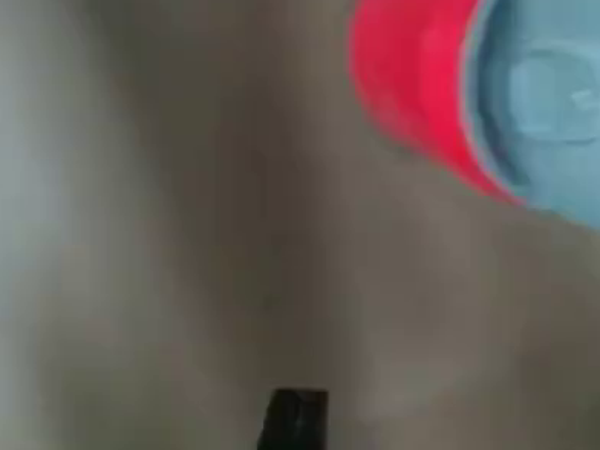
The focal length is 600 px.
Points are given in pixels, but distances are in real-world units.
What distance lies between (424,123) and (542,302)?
0.35 metres

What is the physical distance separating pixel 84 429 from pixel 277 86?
0.37 metres

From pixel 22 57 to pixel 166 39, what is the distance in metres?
0.11

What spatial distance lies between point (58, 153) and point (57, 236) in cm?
7.1

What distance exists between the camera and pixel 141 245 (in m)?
0.52

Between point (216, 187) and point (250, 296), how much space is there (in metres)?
0.11

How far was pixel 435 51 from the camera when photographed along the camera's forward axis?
0.33 m

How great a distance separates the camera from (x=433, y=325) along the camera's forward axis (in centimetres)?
60.8

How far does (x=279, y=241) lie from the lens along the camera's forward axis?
21.43 inches

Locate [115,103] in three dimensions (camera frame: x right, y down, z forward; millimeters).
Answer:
(-146, -96, 479)

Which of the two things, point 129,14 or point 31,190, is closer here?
point 129,14

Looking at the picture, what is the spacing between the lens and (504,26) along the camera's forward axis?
0.30 meters

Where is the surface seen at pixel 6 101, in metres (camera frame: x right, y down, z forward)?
(-0.223, -0.094, 0.464)

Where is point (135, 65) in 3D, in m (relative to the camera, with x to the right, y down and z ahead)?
(-0.128, -0.125, 0.472)

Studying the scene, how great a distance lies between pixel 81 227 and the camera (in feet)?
1.67

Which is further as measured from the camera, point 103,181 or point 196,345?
point 196,345

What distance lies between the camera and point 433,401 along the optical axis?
64.2 centimetres

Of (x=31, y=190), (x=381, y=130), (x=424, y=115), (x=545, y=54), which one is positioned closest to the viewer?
(x=545, y=54)

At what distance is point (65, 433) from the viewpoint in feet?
1.88

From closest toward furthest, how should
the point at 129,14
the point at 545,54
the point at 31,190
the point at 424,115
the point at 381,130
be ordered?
the point at 545,54
the point at 424,115
the point at 129,14
the point at 31,190
the point at 381,130

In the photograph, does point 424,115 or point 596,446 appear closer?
point 424,115

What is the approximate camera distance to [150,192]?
50.8 cm

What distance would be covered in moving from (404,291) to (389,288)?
17 millimetres
